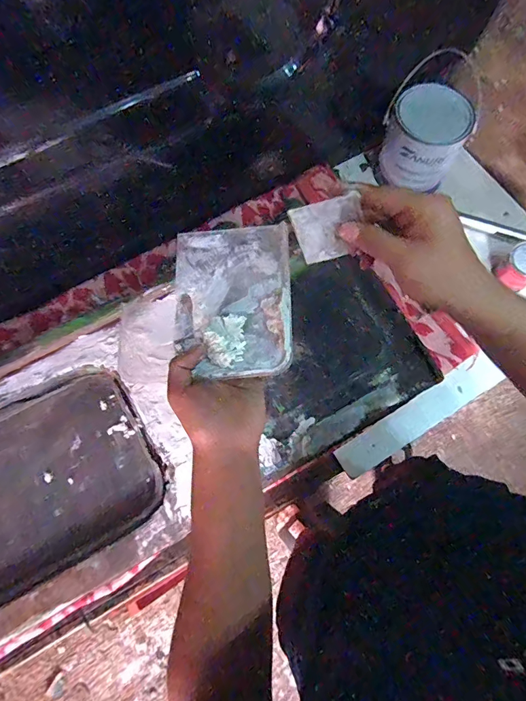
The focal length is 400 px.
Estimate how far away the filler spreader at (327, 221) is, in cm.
33.2
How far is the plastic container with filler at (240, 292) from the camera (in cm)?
38.6
